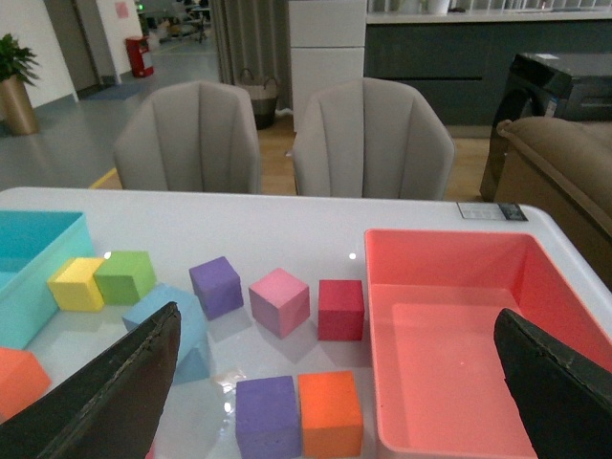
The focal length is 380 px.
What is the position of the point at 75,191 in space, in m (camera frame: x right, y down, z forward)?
(-0.601, -0.110, 0.981)

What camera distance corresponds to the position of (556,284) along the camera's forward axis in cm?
49.1

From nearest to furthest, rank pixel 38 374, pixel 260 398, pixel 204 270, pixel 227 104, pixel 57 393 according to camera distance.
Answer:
1. pixel 57 393
2. pixel 260 398
3. pixel 38 374
4. pixel 204 270
5. pixel 227 104

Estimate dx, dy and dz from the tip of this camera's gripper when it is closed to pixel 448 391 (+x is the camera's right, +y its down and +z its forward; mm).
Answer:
(164, 169, 358)

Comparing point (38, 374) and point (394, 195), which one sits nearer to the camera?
point (38, 374)

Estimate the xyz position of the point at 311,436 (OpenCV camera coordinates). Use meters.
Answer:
(0.005, 0.200, 0.374)

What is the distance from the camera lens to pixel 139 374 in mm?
78

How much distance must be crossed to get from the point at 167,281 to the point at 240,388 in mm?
315

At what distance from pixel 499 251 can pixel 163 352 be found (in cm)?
58.4

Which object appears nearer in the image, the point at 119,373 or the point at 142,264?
the point at 119,373

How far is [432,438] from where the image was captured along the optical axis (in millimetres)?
410

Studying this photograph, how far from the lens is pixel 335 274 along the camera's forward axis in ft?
2.160

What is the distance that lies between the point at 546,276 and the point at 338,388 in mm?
329

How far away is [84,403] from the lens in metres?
0.065

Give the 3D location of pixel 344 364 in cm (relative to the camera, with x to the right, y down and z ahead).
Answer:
(5.1, 17.3, 50.2)

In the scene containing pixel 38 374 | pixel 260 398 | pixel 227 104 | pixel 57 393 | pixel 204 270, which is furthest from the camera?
pixel 227 104

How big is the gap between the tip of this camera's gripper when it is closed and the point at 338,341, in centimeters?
45.5

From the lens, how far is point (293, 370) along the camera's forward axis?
49.7cm

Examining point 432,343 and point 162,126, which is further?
point 162,126

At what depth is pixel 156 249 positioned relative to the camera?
2.412ft

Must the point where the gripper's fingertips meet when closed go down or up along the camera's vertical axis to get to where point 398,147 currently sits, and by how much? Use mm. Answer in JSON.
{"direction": "up", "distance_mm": 263}

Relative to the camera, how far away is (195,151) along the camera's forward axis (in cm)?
117.9

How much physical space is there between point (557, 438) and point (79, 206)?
1027mm

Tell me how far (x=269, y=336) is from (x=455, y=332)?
0.266 meters

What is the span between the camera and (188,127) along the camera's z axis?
1.149 m

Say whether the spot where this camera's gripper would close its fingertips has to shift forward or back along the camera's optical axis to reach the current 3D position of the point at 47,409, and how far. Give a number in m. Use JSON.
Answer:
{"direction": "back", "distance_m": 0.037}

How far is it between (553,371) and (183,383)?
18.95 inches
